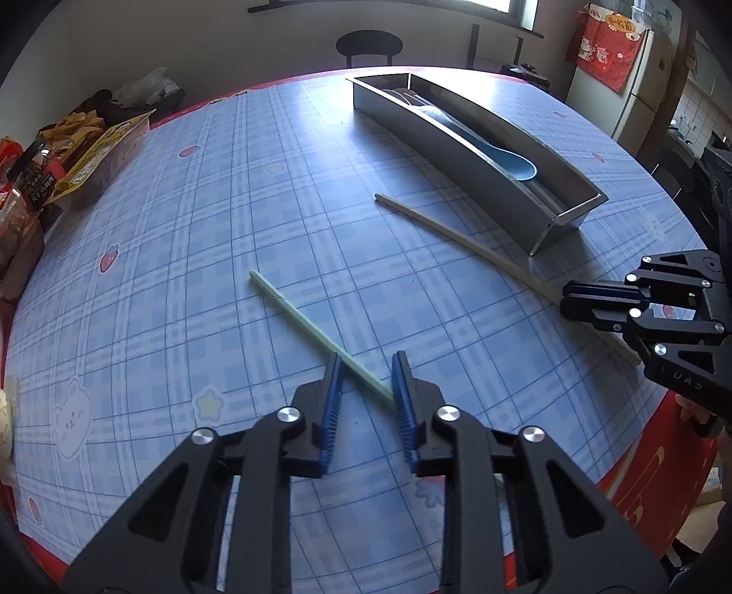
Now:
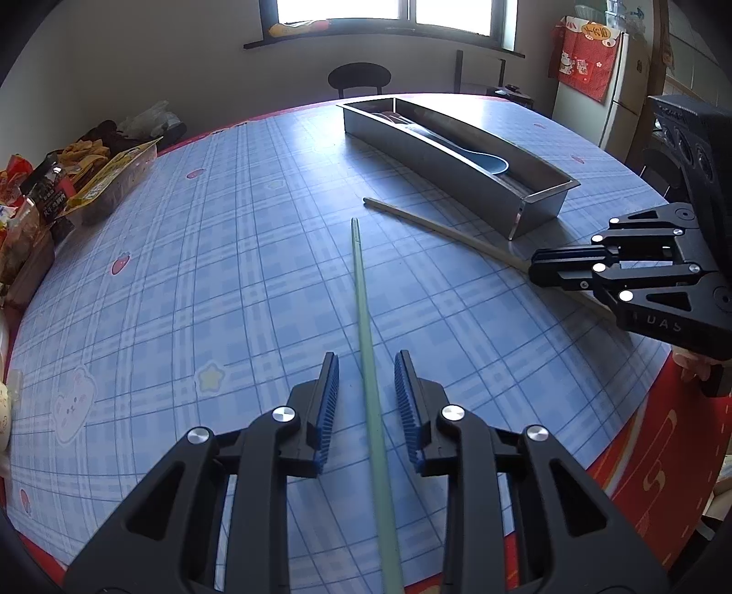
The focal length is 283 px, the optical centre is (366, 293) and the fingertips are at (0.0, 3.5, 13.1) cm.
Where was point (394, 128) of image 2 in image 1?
[410, 111]
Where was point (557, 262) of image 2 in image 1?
[591, 299]
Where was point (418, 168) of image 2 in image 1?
[434, 159]
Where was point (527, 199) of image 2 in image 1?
[557, 220]
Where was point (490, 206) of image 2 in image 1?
[513, 216]
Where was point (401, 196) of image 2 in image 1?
[416, 193]
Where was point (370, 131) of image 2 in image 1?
[383, 111]
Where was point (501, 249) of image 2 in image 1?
[521, 268]
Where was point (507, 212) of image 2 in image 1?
[532, 226]
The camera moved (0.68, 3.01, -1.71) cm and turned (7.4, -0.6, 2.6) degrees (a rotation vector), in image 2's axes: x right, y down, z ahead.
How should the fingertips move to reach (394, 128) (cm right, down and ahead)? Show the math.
Match in image 1: (410, 111)
Lens distortion: too large to triangulate
Depth by eye ≈ 23.5 cm
Right of the camera ≈ 2.7 cm
Down from the camera ≈ -15.7 cm
Offset = (right, down, depth) − fingertips = (2.7, -15.7, 23.5) − (0.0, 3.5, 13.1) = (2.7, -19.2, 10.4) cm
Between the fingers? no
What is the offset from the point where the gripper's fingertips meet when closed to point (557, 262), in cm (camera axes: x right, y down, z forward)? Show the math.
Match in image 1: (591, 299)
Lens distortion: large, but it has little effect on this depth
Corrected for the turn = (591, 299) rotated by (-7.4, 0.6, -2.6) degrees = (599, 326)
Shift in y = 326 − 262 = 64 px
Pixels from centre = 326 − 293 = 33 px
Depth = (focal length × move down − pixels from centre × move ahead) / shift = (283 × 3.01 − 33 × (-1.71)) / 64 = (851.83 − (-56.43)) / 64 = 908.26 / 64 = 14.2 cm
Right of the camera ≈ 11.6 cm
Down from the camera ≈ -1.9 cm
Offset = (right, down, depth) − fingertips = (11.6, -1.9, 14.2) − (0.0, 3.5, 13.1) = (11.6, -5.4, 1.1) cm
Between the fingers? no
